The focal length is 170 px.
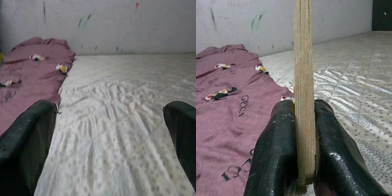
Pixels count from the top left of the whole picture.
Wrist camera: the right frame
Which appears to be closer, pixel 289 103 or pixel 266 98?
pixel 289 103

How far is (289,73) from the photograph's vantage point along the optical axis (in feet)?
2.757

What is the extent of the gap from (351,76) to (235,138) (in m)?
0.519

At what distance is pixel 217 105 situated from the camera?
53.6 centimetres

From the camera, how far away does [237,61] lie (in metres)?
1.098

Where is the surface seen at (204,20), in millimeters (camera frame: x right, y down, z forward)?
(-640, -556, 1162)

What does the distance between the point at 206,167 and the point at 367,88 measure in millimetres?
506

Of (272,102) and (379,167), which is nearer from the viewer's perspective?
(379,167)

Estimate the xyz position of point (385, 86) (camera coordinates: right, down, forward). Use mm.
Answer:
(297, -38, 544)

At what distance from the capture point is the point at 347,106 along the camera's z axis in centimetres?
47.2

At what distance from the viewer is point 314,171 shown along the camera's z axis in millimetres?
66

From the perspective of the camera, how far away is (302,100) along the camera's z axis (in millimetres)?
74

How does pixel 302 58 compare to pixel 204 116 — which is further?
pixel 204 116

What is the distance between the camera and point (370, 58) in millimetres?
841

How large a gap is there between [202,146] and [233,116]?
12.7 centimetres

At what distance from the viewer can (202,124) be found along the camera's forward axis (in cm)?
45.3

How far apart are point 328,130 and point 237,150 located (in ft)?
0.832

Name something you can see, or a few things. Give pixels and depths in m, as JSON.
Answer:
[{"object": "book", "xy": [303, 81], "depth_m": 0.079}]
